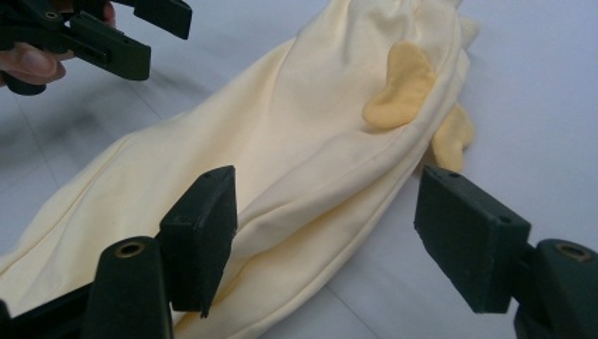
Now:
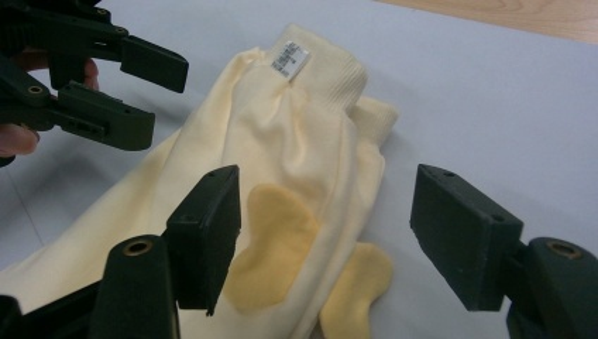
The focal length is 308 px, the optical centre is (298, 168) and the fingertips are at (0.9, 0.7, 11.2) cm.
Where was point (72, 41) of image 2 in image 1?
out of view
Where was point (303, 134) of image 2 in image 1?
[422, 24]
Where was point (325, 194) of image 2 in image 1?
[440, 58]
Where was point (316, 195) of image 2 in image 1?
[433, 58]
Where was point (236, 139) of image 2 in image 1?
[361, 30]
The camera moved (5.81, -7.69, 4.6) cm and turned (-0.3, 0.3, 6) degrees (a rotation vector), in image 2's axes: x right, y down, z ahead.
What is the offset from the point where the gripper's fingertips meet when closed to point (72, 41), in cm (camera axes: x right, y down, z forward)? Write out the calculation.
Match in image 1: out of view, so can't triangulate
Depth by eye ≈ 18.2 cm
Right of the camera ≈ -13.5 cm
Down from the camera ≈ -7.6 cm
From the fingertips = (right, down, depth) - fingertips = (-13.5, -7.6, 18.2) - (0.9, 0.7, 11.2) = (-14.4, -8.3, 7.0) cm
Between the fingers? no
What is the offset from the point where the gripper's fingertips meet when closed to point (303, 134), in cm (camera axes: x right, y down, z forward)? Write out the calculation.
Match in image 1: (422, 24)
Lens distortion: small
Corrected for the turn = (422, 24) rotated by (0.3, -0.3, -6) degrees = (405, 10)
Parallax in y = 10 - 134 = -124 px
Pixels from centre = 10 - 168 = -158 px
Depth = (focal length × move down - pixels from centre × move ahead) / parallax = (308 × (-7.69) - (-158) × 4.6) / (-124) = (-2368.52 - (-726.8)) / (-124) = -1641.72 / (-124) = 13.2 cm
Right of the camera = (x - centre x) × depth / focal length = (303 - 298) × 13.2 / 308 = 0.2 cm
Down from the camera = (y - centre y) × depth / focal length = (134 - 168) × 13.2 / 308 = -1.5 cm
From the fingertips = (right, down, depth) - fingertips = (0.2, -1.5, 13.2) - (0.9, 0.7, 11.2) = (-0.7, -2.2, 2.0) cm
Between the fingers? no
